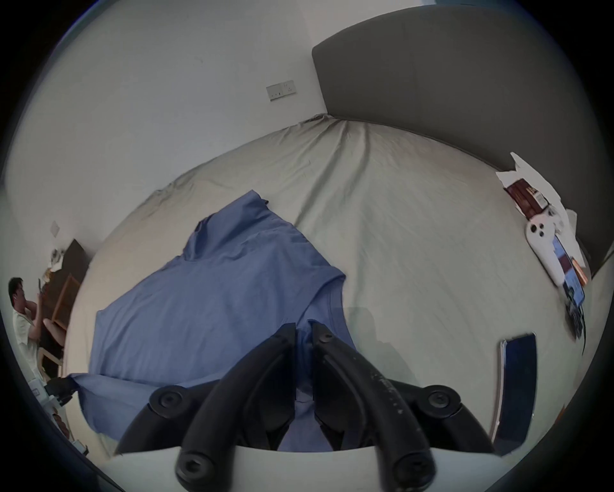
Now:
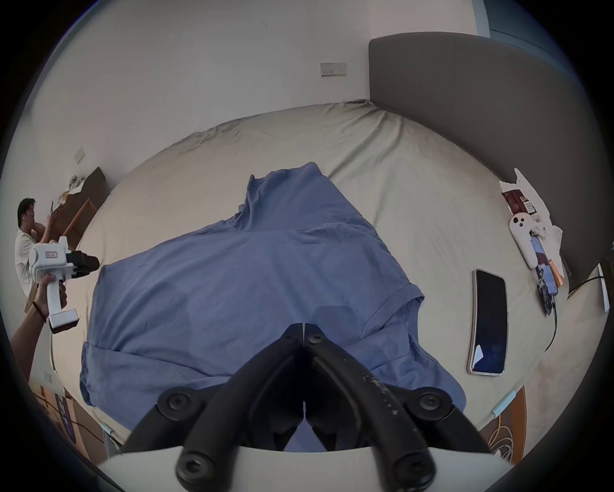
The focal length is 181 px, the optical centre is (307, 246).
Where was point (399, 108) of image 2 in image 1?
[360, 113]
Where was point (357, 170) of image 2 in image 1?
[320, 220]
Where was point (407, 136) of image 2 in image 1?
[376, 147]
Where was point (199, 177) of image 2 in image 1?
[152, 257]
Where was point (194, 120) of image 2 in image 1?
[152, 178]
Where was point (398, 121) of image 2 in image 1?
[362, 130]
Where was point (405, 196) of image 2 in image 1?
[391, 247]
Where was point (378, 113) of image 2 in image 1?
[338, 125]
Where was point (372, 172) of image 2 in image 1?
[341, 217]
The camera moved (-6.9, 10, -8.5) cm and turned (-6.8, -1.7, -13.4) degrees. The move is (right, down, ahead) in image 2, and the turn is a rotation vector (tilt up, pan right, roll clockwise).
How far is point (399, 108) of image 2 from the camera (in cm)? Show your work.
Match in image 1: (360, 113)
Lens distortion: too large to triangulate
Estimated depth ≈ 70.9 cm
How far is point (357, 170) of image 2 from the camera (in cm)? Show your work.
Match in image 1: (320, 220)
Lens distortion: too large to triangulate
Estimated depth ≈ 38.1 cm
